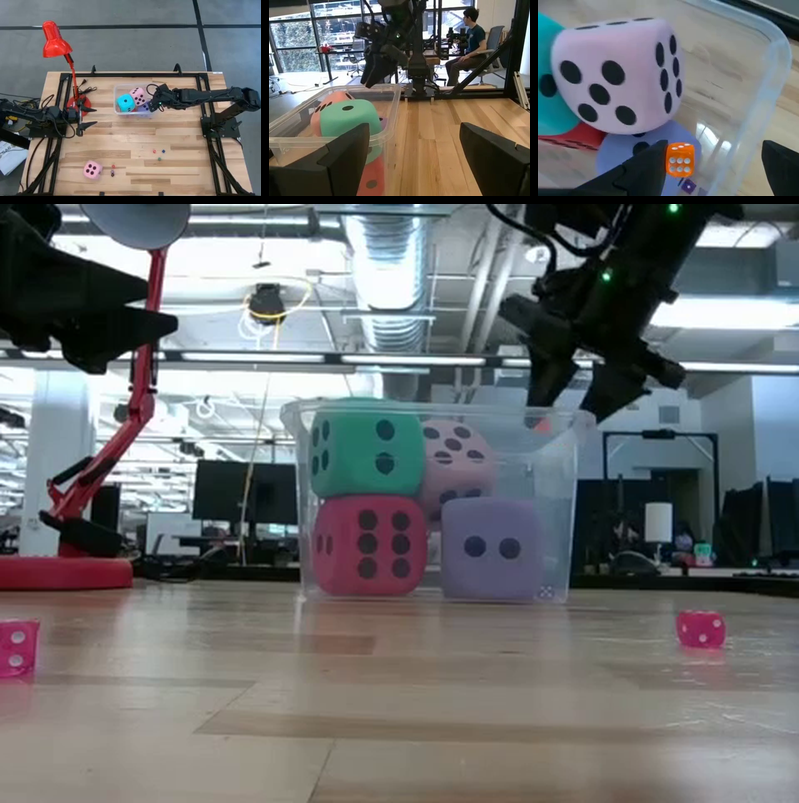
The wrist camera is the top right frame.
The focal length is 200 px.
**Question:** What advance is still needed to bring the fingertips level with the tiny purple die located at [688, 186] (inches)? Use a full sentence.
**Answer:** The forward distance from the fingertips along the gripper's pointing direction to the tiny purple die located at [688, 186] is 4.2 in.

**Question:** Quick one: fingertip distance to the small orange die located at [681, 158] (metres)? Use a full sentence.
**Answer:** The small orange die located at [681, 158] lies roughly 0.021 m from the fingertips.

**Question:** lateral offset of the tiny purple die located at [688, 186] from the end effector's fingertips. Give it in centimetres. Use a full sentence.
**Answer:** Laterally, the tiny purple die located at [688, 186] lies away from the gripper tips by 2.1 cm left.

